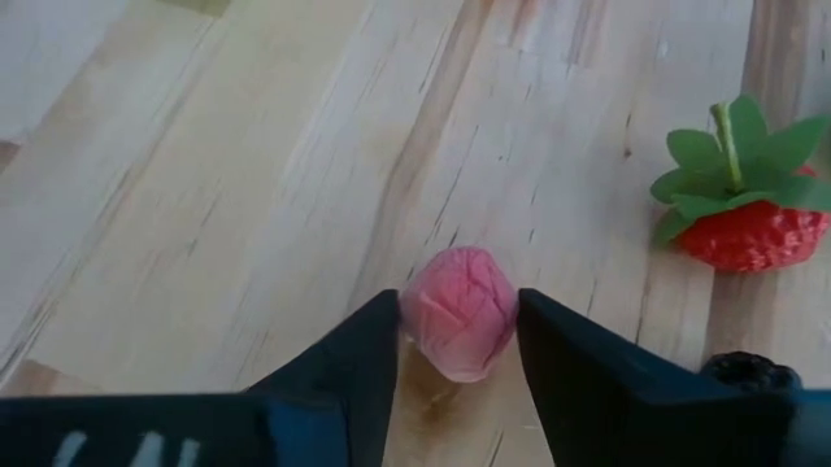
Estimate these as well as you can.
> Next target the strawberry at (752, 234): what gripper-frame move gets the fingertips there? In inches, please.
right by 2.7; up by 0.8; back by 0.0
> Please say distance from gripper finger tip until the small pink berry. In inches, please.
0.6
